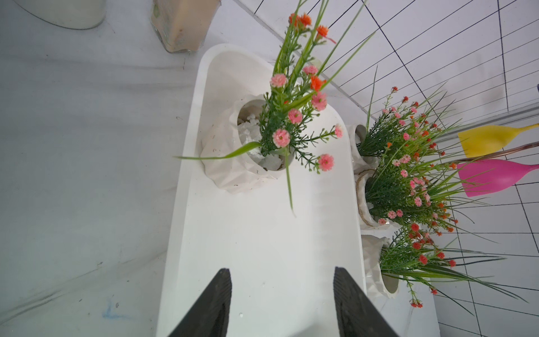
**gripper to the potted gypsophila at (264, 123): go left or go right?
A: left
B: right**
A

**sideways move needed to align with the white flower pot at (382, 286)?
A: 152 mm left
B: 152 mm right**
B

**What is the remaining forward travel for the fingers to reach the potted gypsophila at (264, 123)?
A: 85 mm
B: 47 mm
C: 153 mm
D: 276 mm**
A

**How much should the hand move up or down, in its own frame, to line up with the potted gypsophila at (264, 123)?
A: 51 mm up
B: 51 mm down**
A

